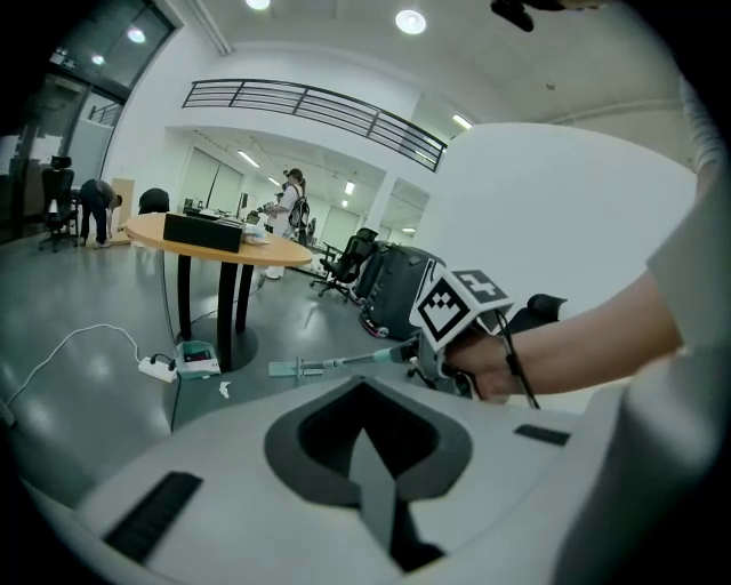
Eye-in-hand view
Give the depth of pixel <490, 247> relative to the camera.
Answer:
4.8 feet
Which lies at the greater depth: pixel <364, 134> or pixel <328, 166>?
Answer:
Pixel <328, 166>
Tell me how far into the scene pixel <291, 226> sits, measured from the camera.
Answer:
6.8 feet
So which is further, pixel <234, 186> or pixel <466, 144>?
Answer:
Pixel <234, 186>
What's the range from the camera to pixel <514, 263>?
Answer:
3.9 feet
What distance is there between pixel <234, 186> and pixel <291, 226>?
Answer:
15.2 feet
